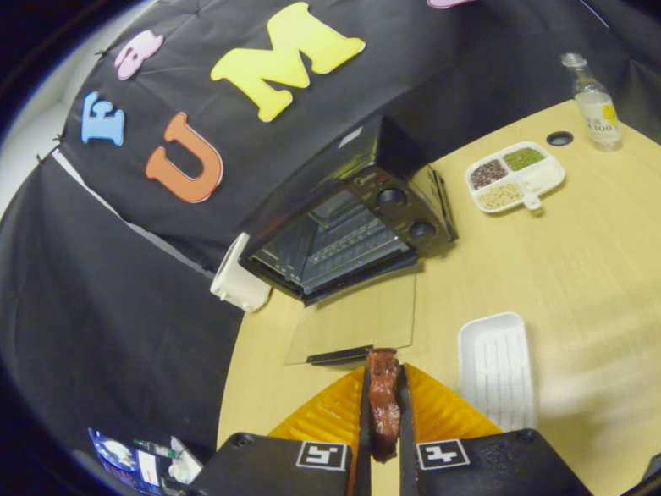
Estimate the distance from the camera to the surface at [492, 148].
approximately 18.2 inches
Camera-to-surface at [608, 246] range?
approximately 7.4 inches
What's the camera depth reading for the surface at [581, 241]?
approximately 8.9 inches
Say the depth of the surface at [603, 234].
approximately 7.9 inches
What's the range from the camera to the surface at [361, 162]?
approximately 12.4 inches
